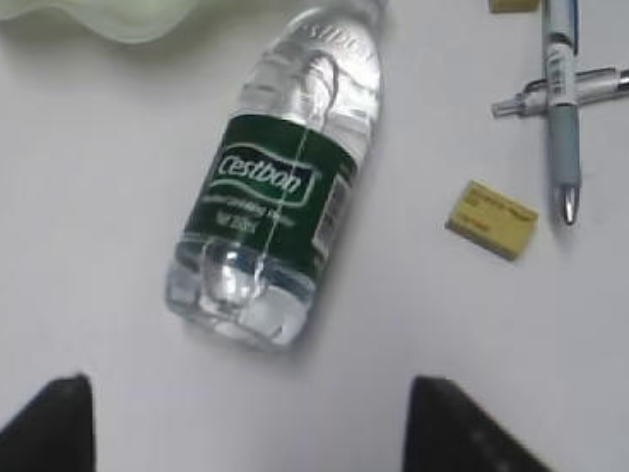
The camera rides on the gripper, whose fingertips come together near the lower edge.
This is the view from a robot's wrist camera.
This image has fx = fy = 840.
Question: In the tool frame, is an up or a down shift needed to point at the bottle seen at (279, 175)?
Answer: down

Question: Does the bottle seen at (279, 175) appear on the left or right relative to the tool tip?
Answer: right

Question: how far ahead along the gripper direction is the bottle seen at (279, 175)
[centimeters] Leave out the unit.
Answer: 20.8

